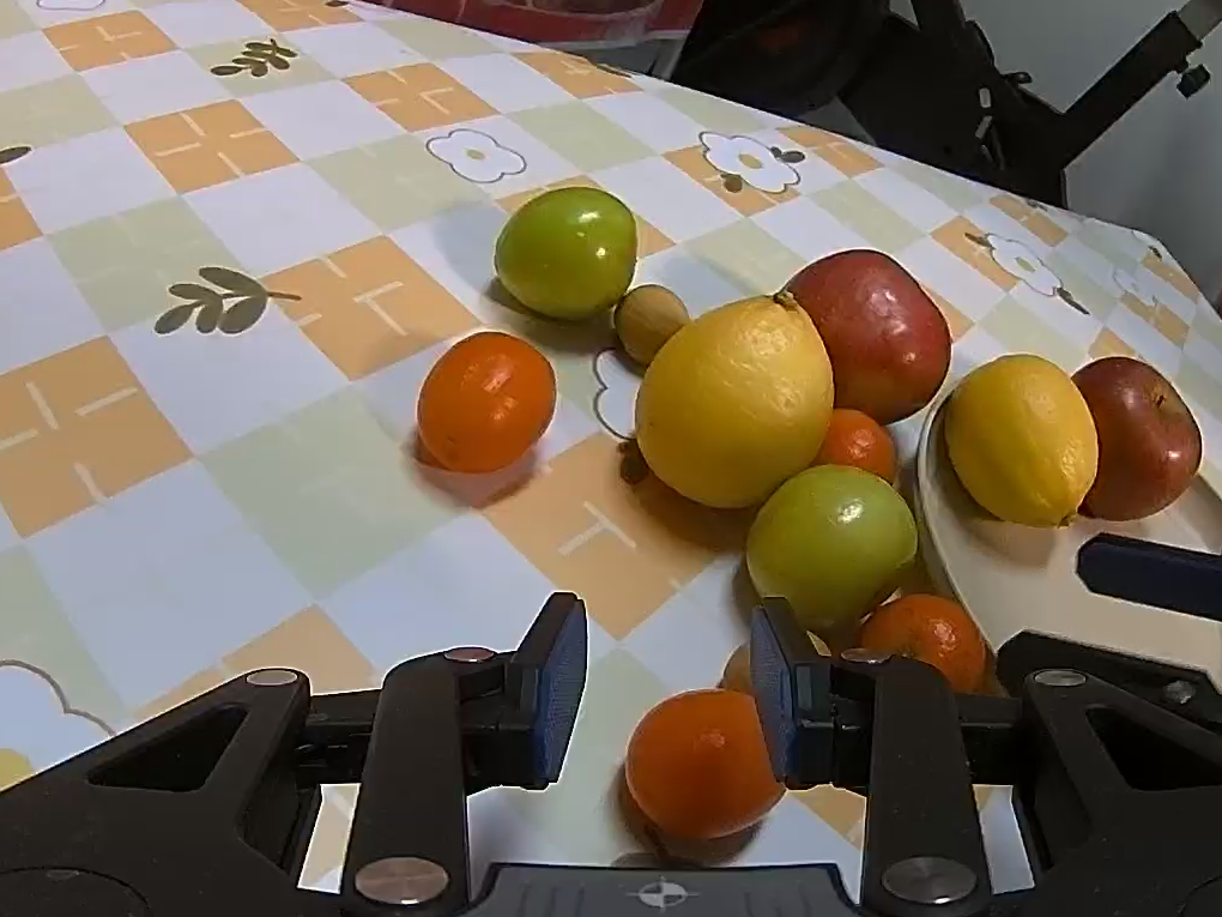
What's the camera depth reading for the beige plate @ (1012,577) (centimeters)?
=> 29.6 centimetres
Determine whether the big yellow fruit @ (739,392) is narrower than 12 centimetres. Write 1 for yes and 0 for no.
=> 1
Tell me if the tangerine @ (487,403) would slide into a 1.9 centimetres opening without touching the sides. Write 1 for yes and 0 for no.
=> 0
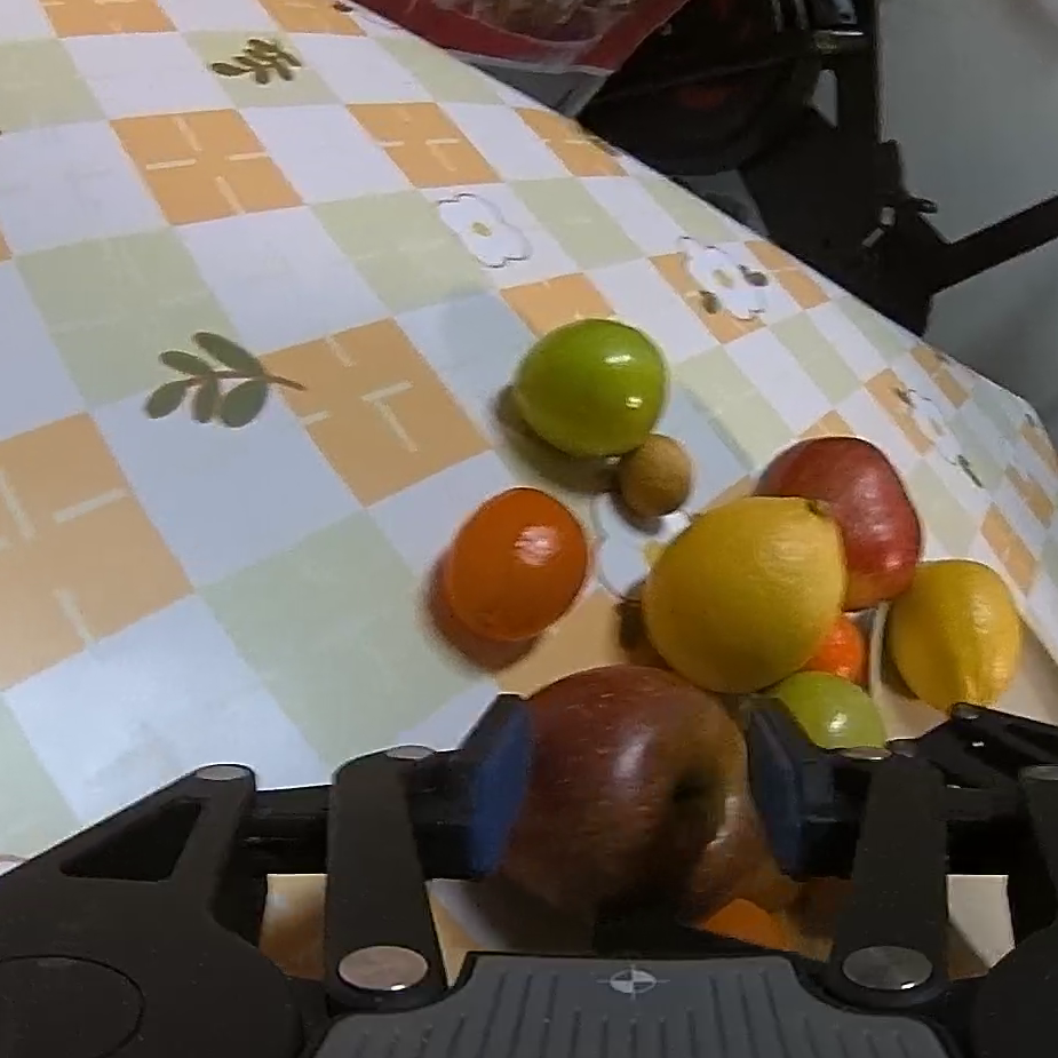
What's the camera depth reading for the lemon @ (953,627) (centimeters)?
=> 30.4 centimetres
